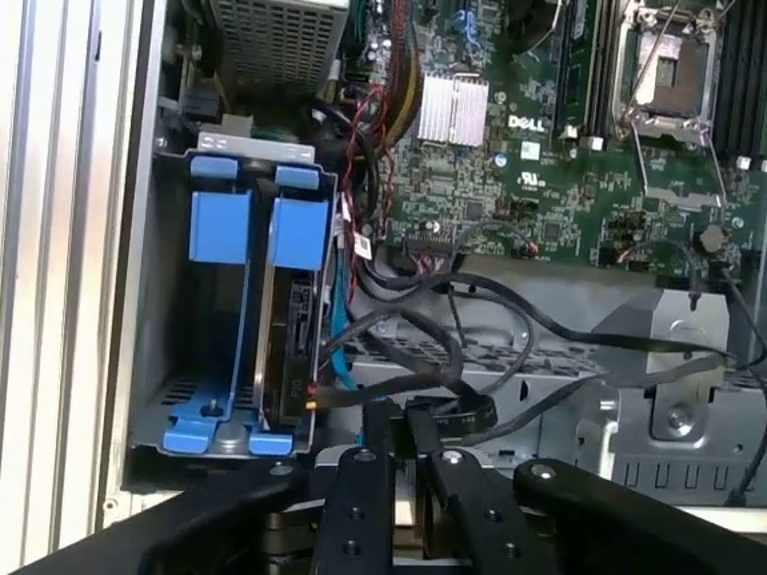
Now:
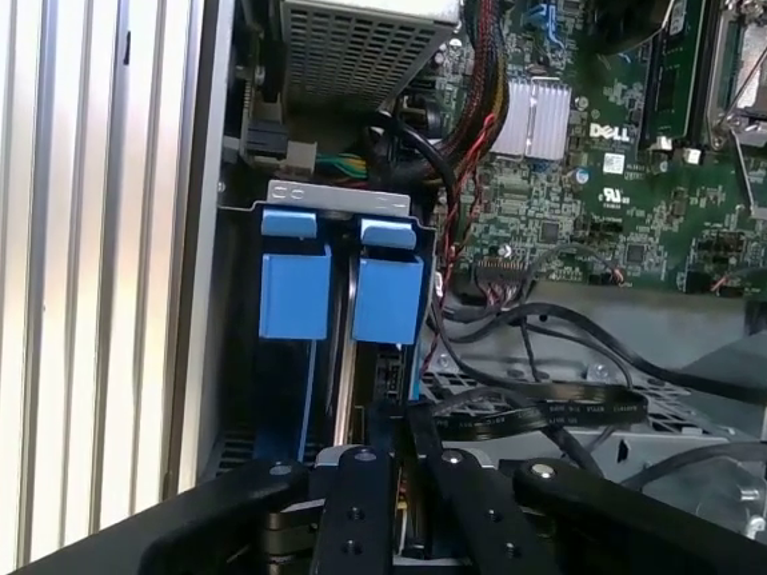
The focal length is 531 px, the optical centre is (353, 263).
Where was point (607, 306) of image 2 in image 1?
[529, 278]
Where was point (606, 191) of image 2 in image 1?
[524, 175]
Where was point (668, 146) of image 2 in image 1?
[574, 134]
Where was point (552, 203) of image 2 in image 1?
[476, 185]
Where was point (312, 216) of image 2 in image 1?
[234, 162]
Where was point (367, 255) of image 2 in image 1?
[282, 196]
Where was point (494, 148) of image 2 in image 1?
[420, 134]
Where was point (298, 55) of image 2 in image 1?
[234, 42]
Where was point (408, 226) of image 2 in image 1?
[315, 171]
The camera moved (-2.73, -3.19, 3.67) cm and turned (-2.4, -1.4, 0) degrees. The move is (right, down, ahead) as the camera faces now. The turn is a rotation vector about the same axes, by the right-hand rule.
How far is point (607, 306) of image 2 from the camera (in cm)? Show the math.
Match in image 1: (529, 278)
Lens distortion: small
Corrected for the turn = (529, 278) rotated by (2.4, 1.4, 0) degrees = (543, 256)
Shift in x = 543 - 607 = -64 px
Pixels from centre = 543 - 353 = 190 px
Depth = (focal length · move right - pixels from centre · move ahead) / shift = (531 · (-2.73) - 190 · 3.67) / (-64) = (-1449.63 - 697.3) / (-64) = -2146.93 / (-64) = 33.5 cm
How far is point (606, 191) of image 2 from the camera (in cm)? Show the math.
Match in image 1: (524, 175)
Lens distortion: small
Corrected for the turn = (524, 175) rotated by (2.4, 1.4, 0) degrees = (540, 151)
Shift in x = 540 - 606 = -66 px
Pixels from centre = 540 - 353 = 187 px
Depth = (focal length · move right - pixels from centre · move ahead) / shift = (531 · (-2.73) - 187 · 3.67) / (-66) = (-1449.63 - 686.29) / (-66) = -2135.92 / (-66) = 32.4 cm
